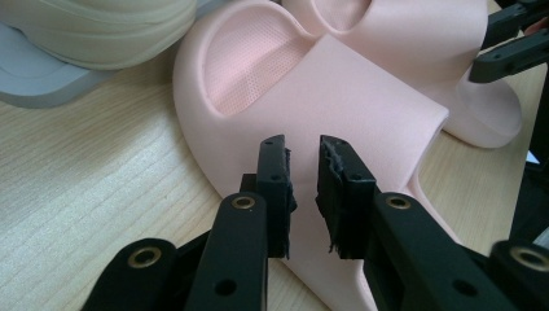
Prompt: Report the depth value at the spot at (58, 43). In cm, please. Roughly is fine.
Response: 12 cm

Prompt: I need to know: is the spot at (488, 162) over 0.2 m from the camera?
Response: yes

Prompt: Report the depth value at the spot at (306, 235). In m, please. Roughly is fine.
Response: 0.12 m

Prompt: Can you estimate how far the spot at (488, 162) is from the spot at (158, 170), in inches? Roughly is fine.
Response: 12 in

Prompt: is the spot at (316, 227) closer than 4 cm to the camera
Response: no

